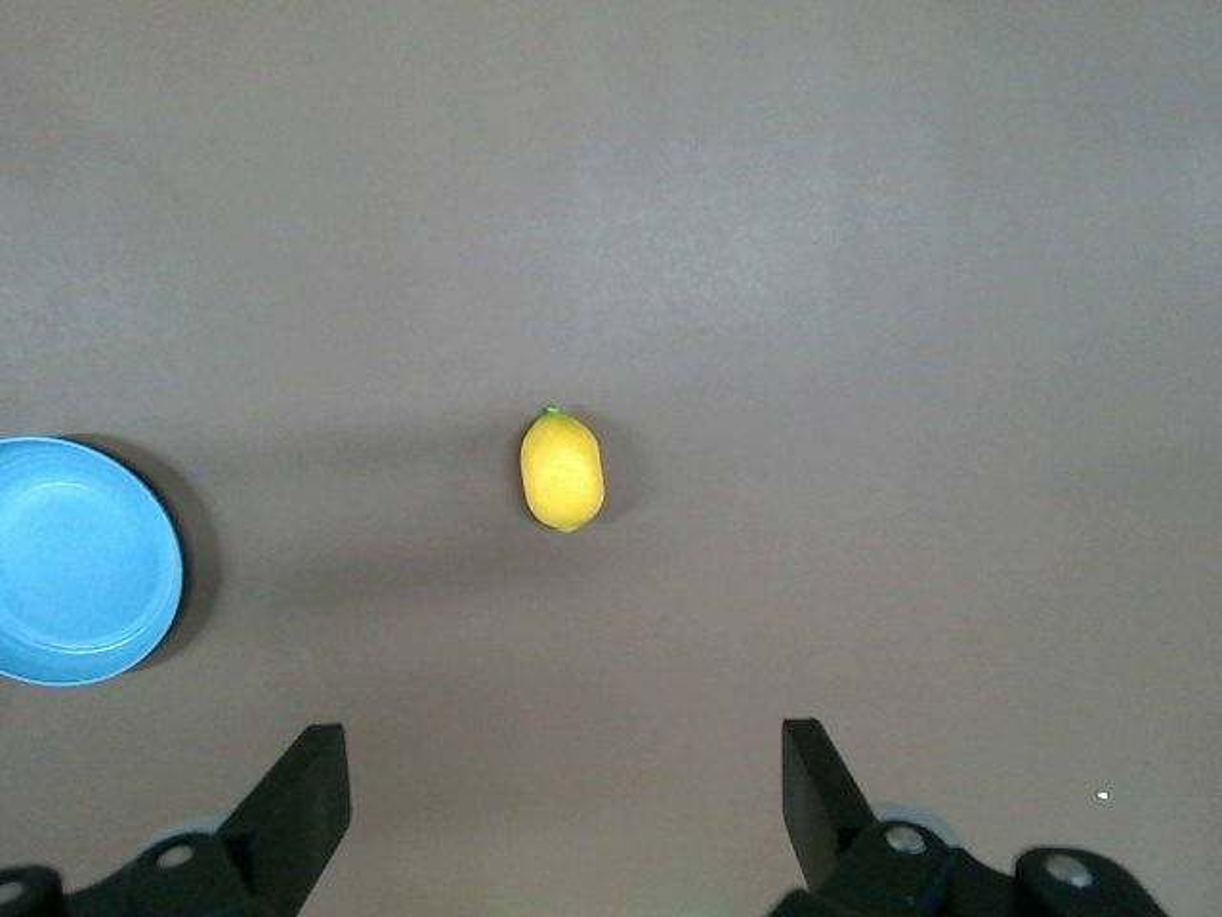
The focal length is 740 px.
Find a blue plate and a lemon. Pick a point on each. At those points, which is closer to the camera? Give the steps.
Blue plate: at (90, 554), depth: about 57.6 cm
Lemon: at (562, 463), depth: about 51.8 cm
Depths: 51.8 < 57.6
Closer: lemon
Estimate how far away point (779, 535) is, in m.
0.597
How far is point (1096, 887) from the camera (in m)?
0.092
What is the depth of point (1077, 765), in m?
0.643
